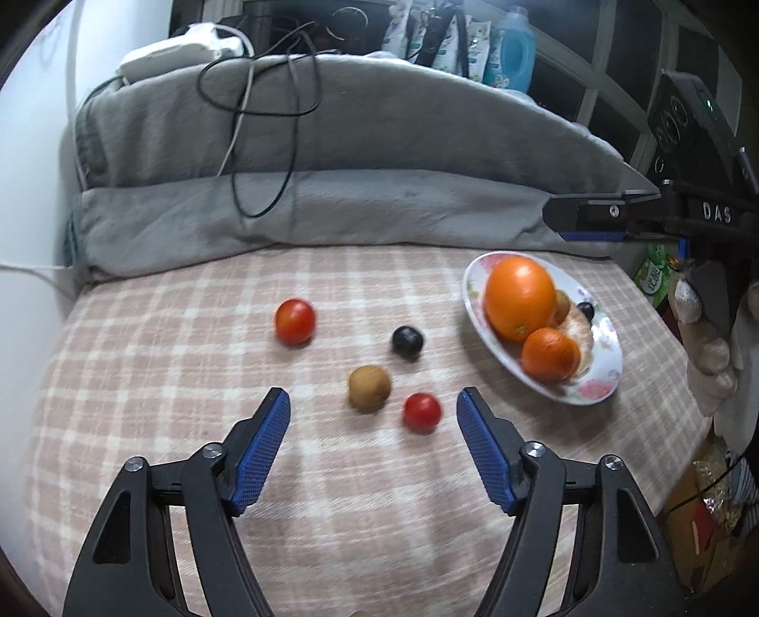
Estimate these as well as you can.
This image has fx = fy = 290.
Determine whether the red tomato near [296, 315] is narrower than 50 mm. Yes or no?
yes
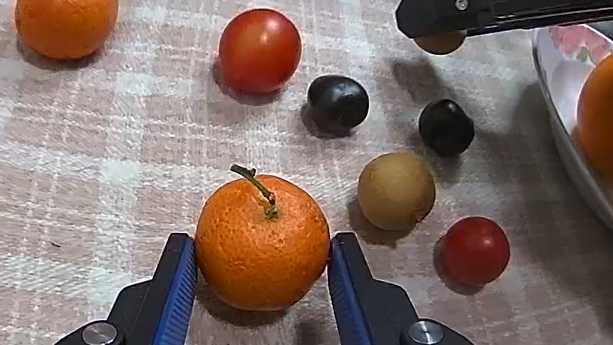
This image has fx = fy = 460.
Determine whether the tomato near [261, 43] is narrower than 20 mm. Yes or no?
no
